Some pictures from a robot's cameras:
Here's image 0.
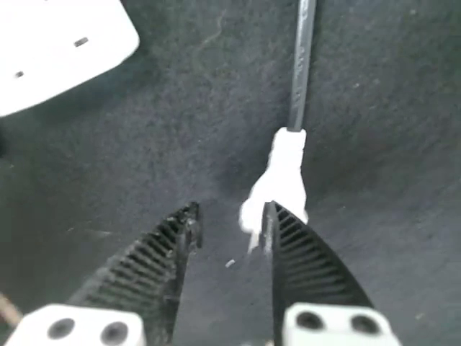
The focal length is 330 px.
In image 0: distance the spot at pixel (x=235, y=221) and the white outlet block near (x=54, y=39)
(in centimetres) The distance of the spot at pixel (x=235, y=221) from the white outlet block near (x=54, y=39) is about 9.2 cm.
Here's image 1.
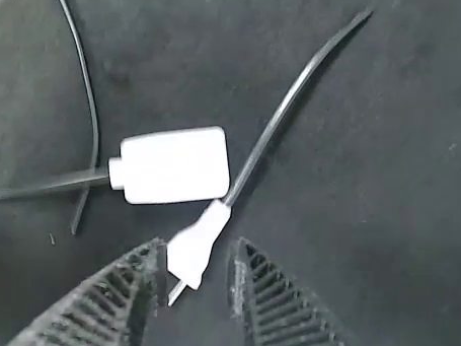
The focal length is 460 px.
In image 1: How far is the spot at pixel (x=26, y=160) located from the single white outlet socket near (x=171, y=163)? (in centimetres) The estimated distance from the single white outlet socket near (x=171, y=163) to the spot at pixel (x=26, y=160) is 7.4 cm.
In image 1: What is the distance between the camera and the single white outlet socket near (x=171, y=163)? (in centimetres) The image puts the single white outlet socket near (x=171, y=163) at a depth of 22.2 cm.
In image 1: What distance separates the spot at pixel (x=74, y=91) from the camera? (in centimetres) Judging by eye, the spot at pixel (x=74, y=91) is 23.0 cm from the camera.
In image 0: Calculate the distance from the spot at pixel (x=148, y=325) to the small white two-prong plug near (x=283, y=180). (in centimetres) Between the spot at pixel (x=148, y=325) and the small white two-prong plug near (x=283, y=180), the distance is 7.1 cm.
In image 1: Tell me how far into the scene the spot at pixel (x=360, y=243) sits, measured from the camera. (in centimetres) The spot at pixel (x=360, y=243) sits 22.9 cm from the camera.
